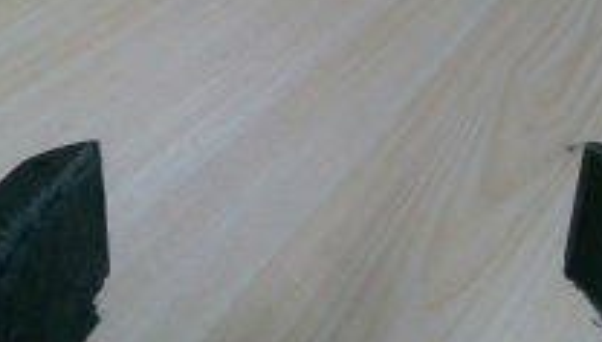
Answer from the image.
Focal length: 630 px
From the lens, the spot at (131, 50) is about 18.6 cm away.
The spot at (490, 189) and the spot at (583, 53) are 8.9 cm apart.
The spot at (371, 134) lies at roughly 19.2 cm from the camera.
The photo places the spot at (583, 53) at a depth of 24.3 cm.
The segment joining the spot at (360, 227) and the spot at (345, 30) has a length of 7.7 cm.
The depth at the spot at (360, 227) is 17.3 cm.
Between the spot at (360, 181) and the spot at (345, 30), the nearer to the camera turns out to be the spot at (360, 181).
